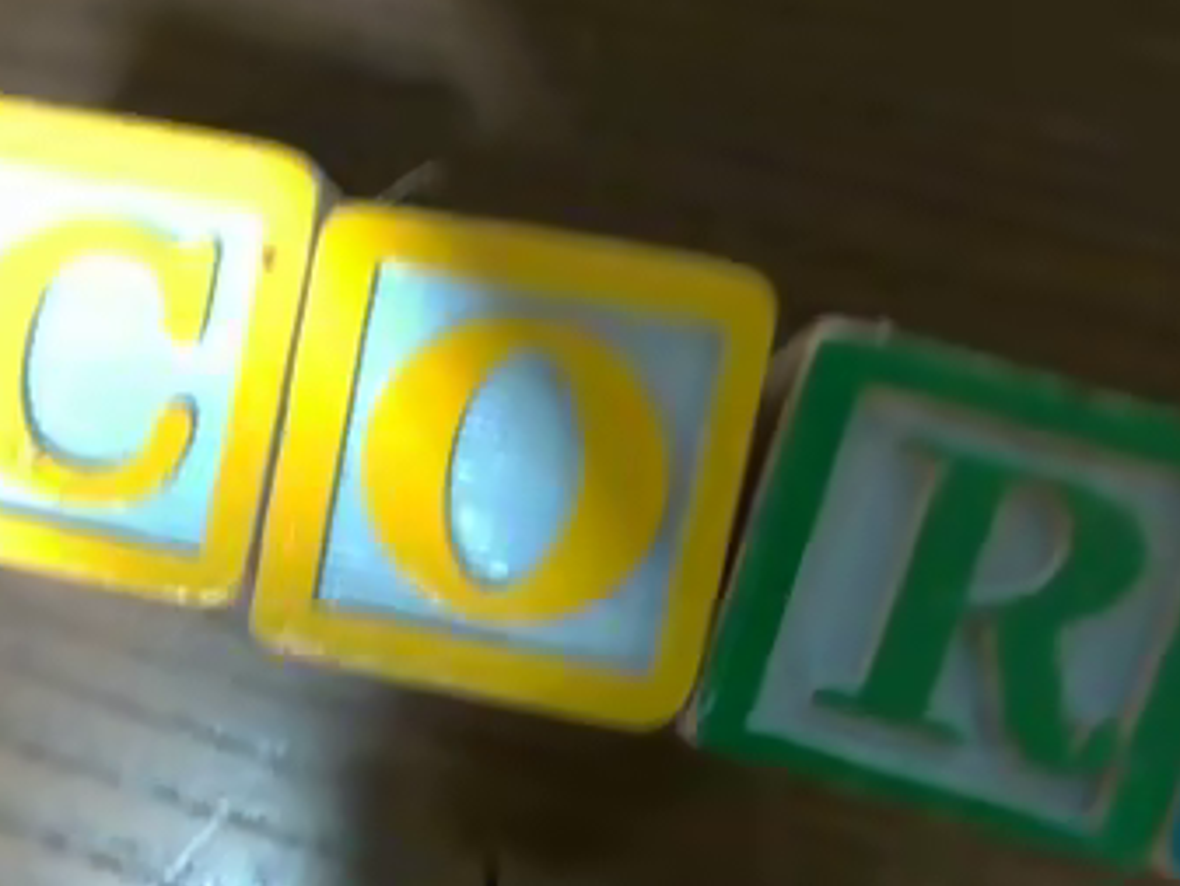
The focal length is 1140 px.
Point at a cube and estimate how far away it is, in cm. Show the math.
Location: (526, 390)
Edge pixels: (469, 696), (554, 231)
Apparent span = √((554 − 469)² + (696 − 231)²) = 473 px
True span ≈ 3.0 cm
Distance = focal length × true span / apparent span = 1140 × 3.0 / 473 = 7.2 cm
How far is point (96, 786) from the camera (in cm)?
10.9
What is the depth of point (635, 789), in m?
0.103
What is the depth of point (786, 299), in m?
0.098
